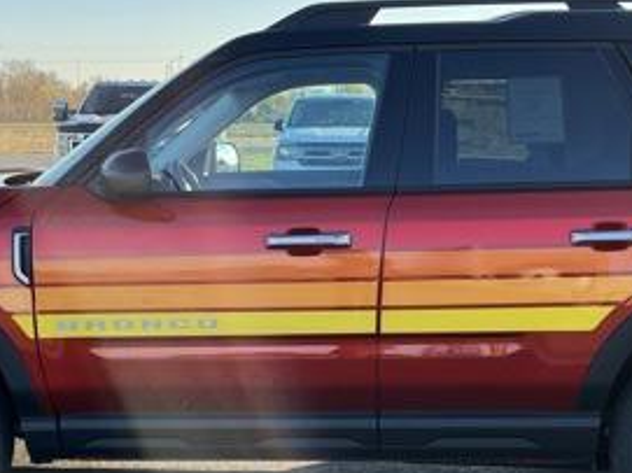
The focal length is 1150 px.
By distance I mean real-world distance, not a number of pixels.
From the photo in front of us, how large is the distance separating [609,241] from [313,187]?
1062 millimetres

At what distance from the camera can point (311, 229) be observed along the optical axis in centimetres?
404

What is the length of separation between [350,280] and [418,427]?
0.60 metres

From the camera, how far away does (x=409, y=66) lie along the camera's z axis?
423 cm

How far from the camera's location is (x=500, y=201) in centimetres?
405

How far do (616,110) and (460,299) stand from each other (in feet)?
2.89

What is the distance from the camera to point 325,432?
4.13m

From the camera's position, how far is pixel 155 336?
13.5ft

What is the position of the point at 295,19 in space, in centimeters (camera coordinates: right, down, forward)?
(-8, -80, 436)

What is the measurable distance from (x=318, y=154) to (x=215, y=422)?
3.47 feet

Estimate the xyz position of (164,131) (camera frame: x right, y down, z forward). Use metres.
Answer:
(-0.55, -0.38, 4.27)

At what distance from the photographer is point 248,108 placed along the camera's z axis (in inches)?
171

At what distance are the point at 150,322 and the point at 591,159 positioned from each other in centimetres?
167

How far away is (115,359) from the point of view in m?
4.13

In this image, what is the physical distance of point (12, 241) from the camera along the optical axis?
4.12 metres

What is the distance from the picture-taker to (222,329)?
4082mm

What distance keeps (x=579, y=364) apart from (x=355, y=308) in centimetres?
83

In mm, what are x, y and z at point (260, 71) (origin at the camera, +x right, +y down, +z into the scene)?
(-205, -603, 4310)
